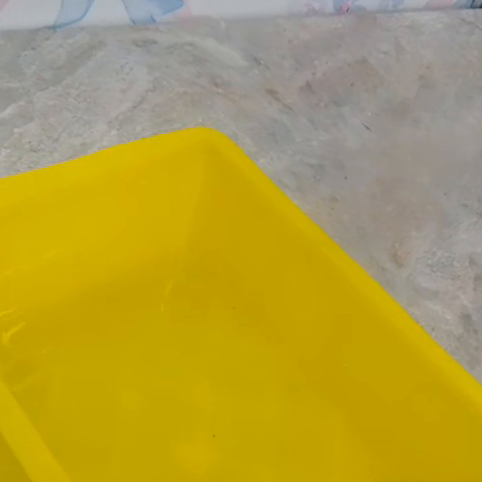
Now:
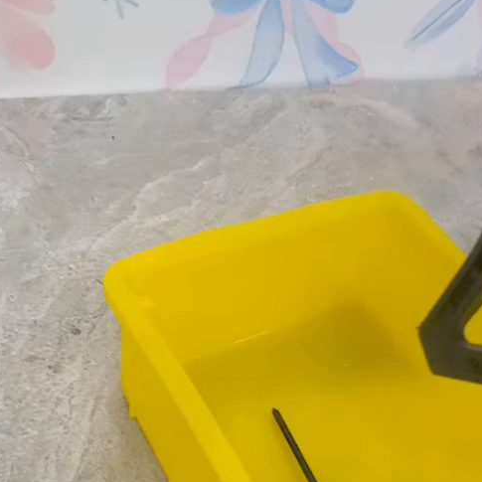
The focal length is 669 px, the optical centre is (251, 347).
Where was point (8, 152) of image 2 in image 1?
out of view
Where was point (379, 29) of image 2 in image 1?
out of view
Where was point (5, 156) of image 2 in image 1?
out of view
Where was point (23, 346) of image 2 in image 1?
out of view
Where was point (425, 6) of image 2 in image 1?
out of view
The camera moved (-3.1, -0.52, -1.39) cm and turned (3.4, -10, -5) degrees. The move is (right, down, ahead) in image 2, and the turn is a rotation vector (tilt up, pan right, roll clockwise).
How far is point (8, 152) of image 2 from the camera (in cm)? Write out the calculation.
Match in image 1: out of view, so can't triangulate
Depth by eye ≈ 45.5 cm
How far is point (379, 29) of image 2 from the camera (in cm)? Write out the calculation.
Match in image 1: out of view, so can't triangulate
Depth by eye ≈ 61.1 cm
